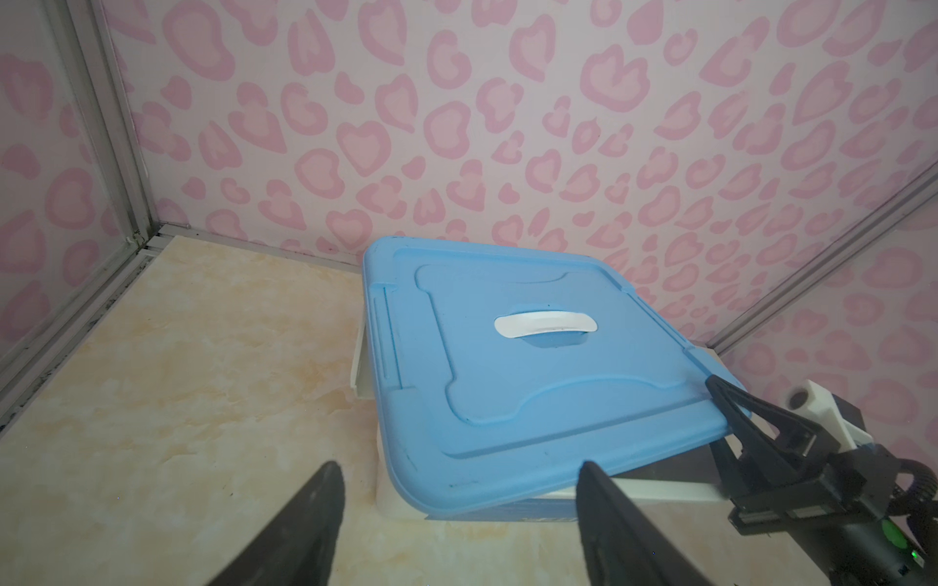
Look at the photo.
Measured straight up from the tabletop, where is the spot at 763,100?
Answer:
Roughly 41.4 cm.
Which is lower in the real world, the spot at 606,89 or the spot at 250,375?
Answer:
The spot at 250,375.
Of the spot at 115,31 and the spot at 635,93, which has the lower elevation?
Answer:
The spot at 115,31.
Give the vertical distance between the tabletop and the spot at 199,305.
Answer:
Roughly 0.0 cm.
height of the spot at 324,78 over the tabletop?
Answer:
Roughly 24.8 cm.
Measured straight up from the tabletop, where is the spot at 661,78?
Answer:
Roughly 38.6 cm.
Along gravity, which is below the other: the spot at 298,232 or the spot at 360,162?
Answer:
The spot at 298,232.
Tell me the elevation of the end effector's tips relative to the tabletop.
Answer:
Roughly 29.6 cm.
